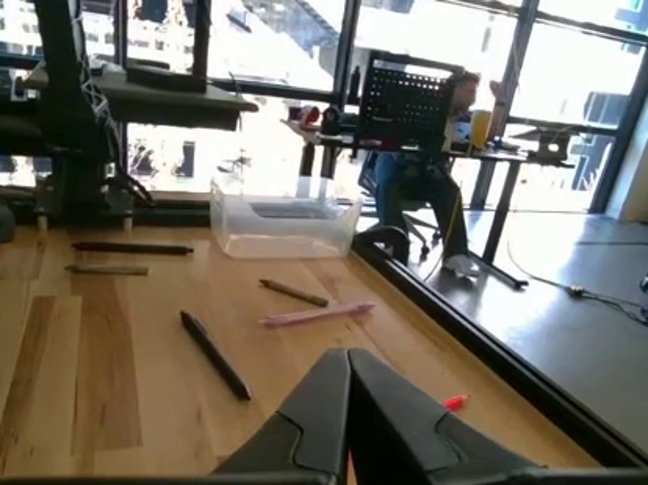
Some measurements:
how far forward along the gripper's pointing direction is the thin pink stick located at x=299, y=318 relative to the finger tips 38.2 centimetres in the pointing direction.
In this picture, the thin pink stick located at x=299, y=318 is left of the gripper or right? Left, judging by the image.
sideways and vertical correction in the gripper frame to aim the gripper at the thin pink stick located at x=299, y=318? Move 1.4 centimetres left and 16.3 centimetres down.
